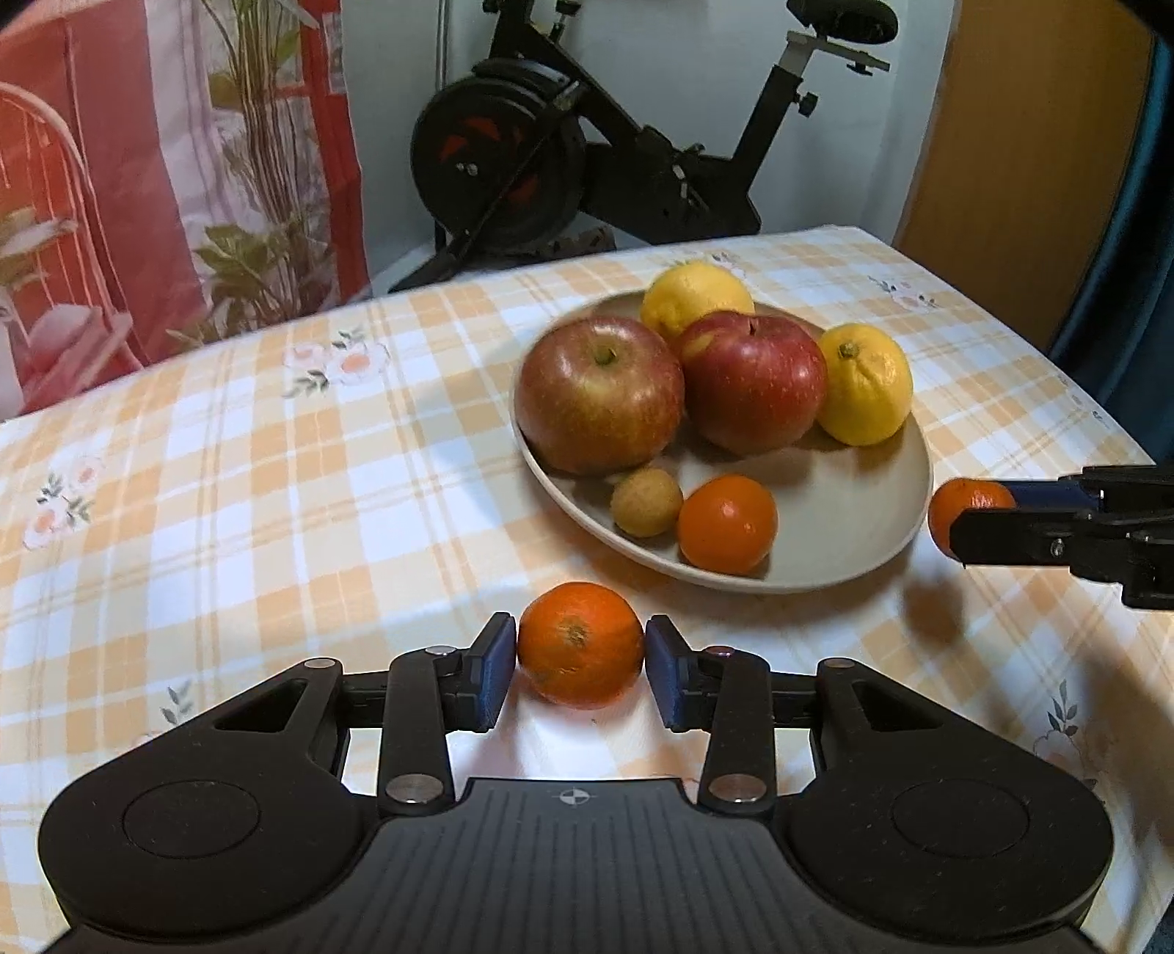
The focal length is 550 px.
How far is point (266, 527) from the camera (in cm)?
20.9
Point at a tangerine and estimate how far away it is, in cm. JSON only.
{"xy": [580, 637], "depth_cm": 14.7}
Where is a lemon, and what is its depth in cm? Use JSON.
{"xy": [870, 382], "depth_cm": 20.5}
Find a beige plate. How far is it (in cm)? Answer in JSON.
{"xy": [850, 505], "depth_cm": 22.6}
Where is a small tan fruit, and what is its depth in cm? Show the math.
Pixel: (646, 501)
Edge pixels: (614, 519), (679, 487)
Apparent span = √((679 − 614)² + (519 − 487)²) = 72 px
True span ≈ 2.6 cm
Distance = focal length × true span / apparent span = 550 × 2.6 / 72 = 19.9 cm
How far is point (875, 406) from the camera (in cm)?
21.1
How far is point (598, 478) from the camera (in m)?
0.215
